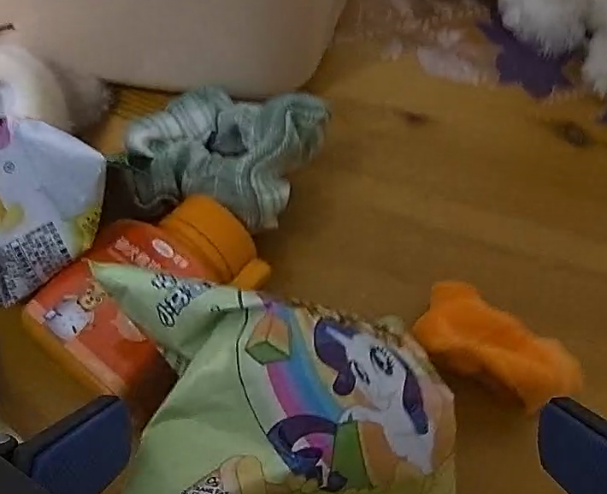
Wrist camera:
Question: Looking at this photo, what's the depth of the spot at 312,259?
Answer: 10.2 inches

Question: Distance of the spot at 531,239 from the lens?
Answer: 10.7 inches

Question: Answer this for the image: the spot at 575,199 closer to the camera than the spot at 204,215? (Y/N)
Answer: N

